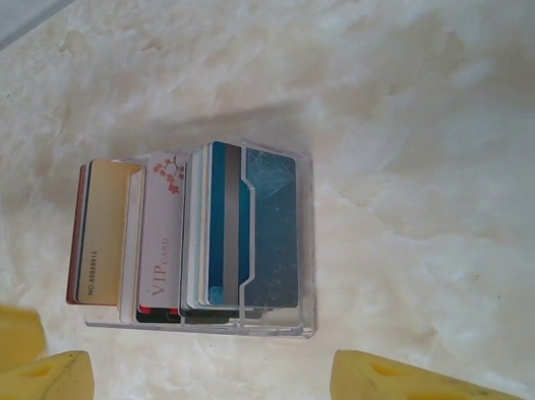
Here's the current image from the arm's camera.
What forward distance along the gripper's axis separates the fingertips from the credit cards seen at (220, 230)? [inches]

4.4 in.

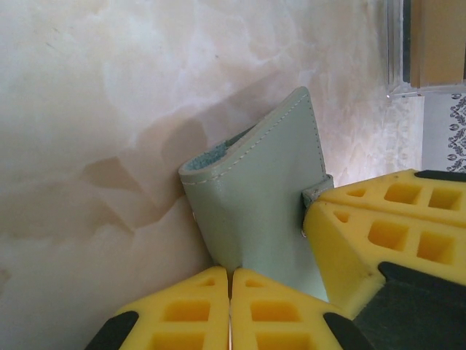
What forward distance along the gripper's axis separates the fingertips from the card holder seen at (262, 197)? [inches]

0.4 in.

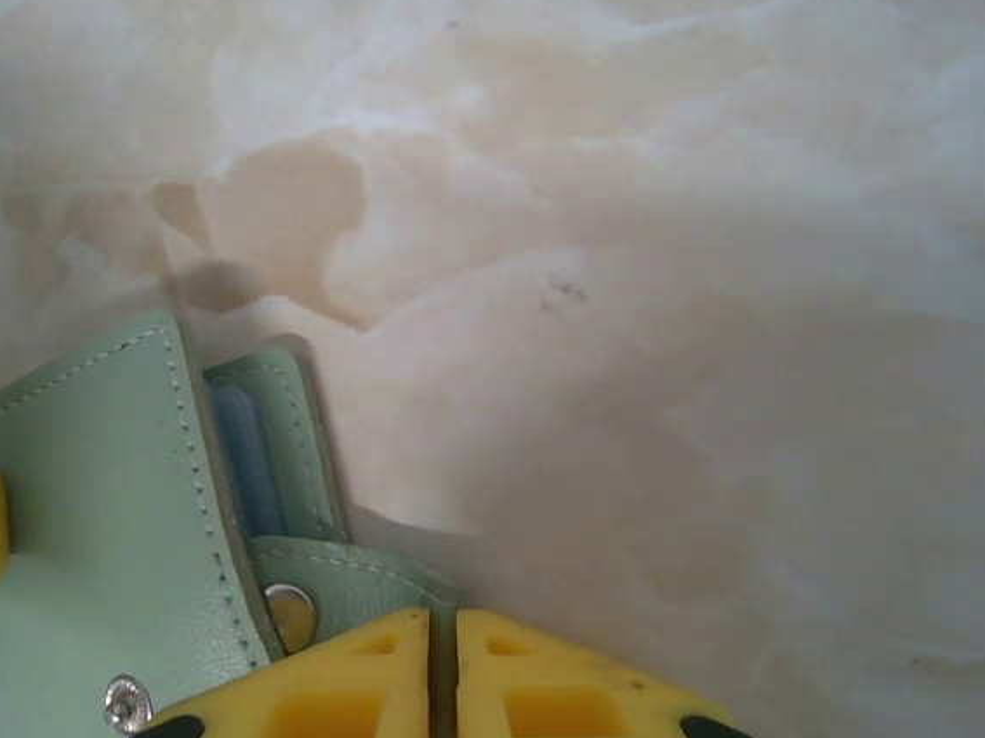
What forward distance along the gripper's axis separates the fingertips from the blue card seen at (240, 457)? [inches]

0.8 in.

